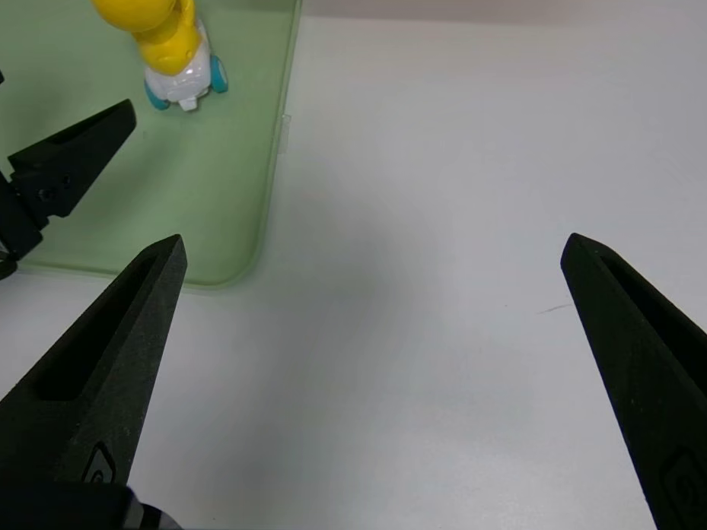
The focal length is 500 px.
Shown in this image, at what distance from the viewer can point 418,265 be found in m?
0.334

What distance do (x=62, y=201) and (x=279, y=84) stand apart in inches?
8.10

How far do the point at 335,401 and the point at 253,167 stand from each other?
0.175 metres

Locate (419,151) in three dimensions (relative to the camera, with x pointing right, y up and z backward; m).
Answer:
(0.046, 0.080, -0.351)

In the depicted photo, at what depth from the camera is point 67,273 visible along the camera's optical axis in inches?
13.90

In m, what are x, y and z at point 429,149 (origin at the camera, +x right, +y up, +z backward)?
(0.053, 0.081, -0.351)

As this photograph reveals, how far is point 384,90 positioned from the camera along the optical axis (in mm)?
363

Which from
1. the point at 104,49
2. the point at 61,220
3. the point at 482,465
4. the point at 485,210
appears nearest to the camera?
the point at 482,465

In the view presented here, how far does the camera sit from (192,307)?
0.341 m

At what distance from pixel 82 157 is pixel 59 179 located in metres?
0.016

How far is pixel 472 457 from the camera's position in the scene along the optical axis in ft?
1.005

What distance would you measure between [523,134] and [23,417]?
0.345 m

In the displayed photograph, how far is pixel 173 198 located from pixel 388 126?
165 millimetres

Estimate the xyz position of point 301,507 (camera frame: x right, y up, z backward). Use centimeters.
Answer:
(-3.3, -15.3, -30.7)

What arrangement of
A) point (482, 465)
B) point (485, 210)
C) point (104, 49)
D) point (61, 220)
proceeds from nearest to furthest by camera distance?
point (482, 465), point (485, 210), point (61, 220), point (104, 49)

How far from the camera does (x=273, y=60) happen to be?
37.4 cm

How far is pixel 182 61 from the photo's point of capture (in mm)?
332

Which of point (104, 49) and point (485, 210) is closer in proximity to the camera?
point (485, 210)

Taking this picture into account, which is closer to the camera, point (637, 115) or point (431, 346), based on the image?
point (431, 346)

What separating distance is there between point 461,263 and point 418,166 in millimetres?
75

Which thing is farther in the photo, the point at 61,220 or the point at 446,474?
the point at 61,220

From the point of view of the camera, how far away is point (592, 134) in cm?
34.4

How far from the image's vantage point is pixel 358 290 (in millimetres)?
334
